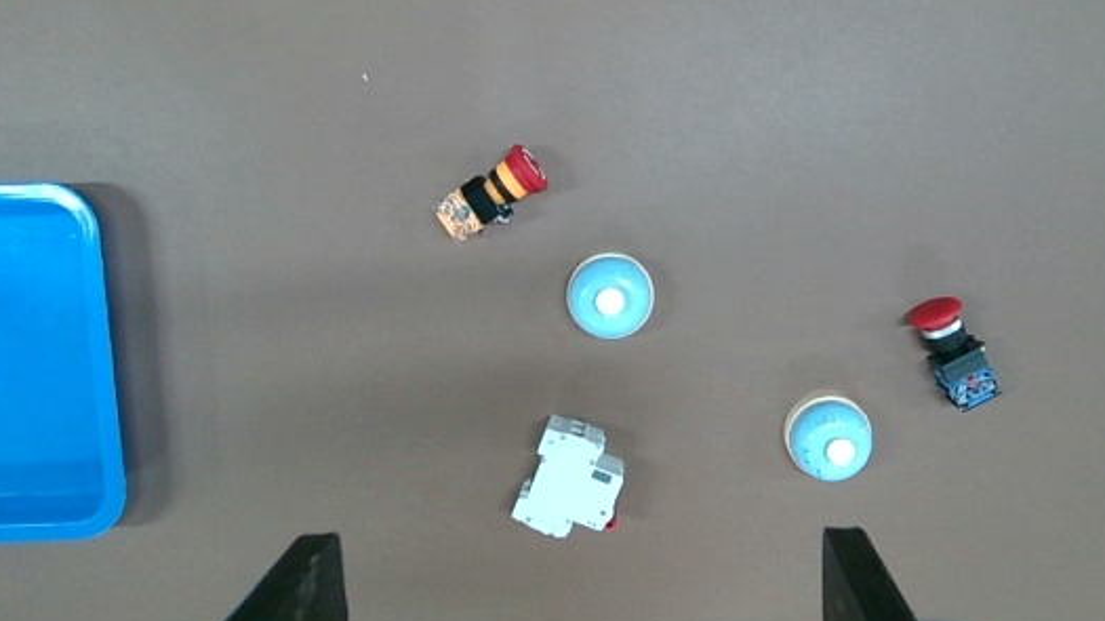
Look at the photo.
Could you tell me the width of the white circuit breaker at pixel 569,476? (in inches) 2.4 in.
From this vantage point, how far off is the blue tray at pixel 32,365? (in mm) 613 mm.
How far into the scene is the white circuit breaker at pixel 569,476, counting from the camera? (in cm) 58.6 cm.
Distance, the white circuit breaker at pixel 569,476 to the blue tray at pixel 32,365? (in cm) 41.8 cm.
